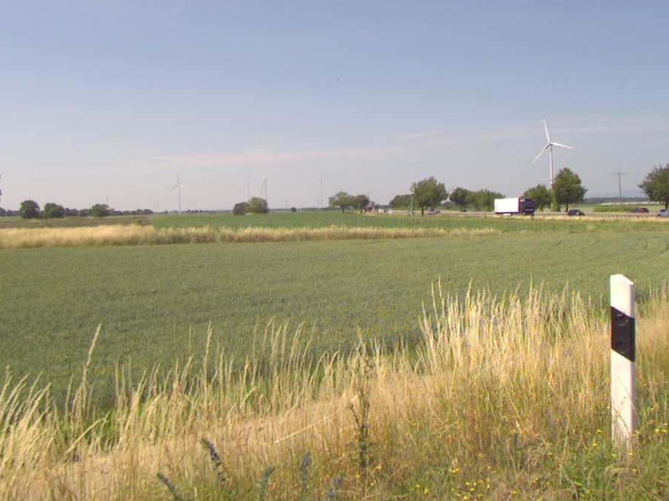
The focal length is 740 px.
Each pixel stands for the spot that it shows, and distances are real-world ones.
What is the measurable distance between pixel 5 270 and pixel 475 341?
25.6 meters

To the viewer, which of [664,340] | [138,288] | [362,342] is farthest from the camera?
[138,288]

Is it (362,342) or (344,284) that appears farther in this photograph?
(344,284)

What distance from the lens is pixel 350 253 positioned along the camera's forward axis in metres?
45.1

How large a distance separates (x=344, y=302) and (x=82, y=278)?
46.0ft

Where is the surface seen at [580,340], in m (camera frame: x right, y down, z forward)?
(6.72, 2.37, 21.10)

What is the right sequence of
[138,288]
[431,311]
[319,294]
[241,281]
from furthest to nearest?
[241,281] → [138,288] → [319,294] → [431,311]

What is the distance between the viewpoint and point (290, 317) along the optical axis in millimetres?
21356

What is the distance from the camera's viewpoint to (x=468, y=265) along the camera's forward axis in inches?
1430

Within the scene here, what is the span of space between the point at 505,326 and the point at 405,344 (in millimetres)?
4235

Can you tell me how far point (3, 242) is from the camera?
55.2 m

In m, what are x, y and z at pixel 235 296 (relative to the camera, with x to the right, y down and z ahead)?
(-3.61, 1.59, 26.78)

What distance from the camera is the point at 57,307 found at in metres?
23.8

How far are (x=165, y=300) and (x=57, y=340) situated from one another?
675cm

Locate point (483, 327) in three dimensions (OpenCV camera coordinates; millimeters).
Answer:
(4134, 2055, 21213)

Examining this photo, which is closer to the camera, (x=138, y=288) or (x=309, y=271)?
(x=138, y=288)

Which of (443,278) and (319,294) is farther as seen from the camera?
(443,278)

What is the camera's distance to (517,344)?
19715 millimetres

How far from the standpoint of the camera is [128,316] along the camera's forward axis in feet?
71.4

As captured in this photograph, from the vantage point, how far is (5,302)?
82.1 ft

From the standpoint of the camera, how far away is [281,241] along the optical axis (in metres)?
53.6

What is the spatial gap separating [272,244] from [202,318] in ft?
99.5

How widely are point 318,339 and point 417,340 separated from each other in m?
2.61
